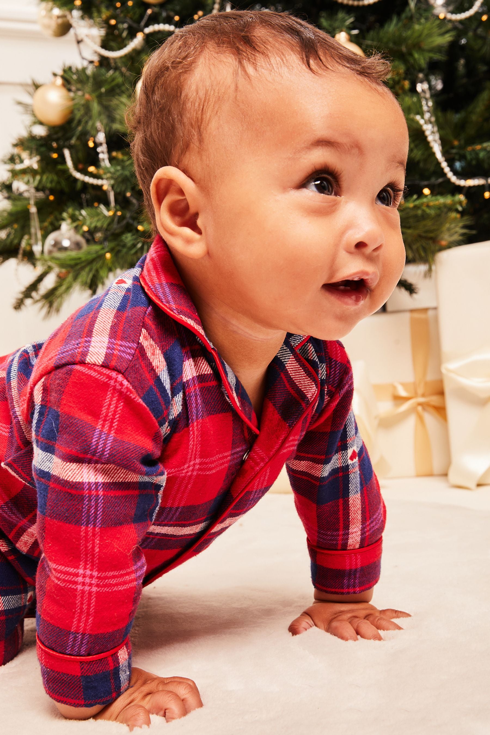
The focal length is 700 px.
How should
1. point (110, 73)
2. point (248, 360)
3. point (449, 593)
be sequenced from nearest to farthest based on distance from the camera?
1. point (248, 360)
2. point (449, 593)
3. point (110, 73)

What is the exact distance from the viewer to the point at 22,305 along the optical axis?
1.41 m

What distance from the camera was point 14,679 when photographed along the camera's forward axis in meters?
0.57

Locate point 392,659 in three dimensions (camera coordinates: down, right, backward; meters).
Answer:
(0.23, 0.12, -0.55)

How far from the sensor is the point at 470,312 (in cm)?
119

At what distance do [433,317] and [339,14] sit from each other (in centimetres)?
54

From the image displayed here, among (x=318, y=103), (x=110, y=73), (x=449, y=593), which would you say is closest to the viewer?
(x=318, y=103)

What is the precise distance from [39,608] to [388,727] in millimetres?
252

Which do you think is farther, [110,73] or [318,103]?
[110,73]

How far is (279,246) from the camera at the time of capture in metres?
0.47

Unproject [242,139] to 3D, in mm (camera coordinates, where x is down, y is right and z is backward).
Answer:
(-159, -2, -485)

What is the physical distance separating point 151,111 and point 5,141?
1.34 m

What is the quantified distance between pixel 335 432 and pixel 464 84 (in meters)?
0.97

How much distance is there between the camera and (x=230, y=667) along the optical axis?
561mm

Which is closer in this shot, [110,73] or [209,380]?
[209,380]

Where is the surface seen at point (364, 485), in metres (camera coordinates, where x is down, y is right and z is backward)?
(0.11, 0.11, -0.67)

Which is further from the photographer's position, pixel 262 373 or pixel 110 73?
pixel 110 73

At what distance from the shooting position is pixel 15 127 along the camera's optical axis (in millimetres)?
1727

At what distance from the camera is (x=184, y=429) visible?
0.52 metres

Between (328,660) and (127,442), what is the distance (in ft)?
0.83

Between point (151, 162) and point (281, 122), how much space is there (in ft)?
0.46

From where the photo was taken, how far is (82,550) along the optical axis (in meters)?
0.48

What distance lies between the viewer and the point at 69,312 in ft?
5.58
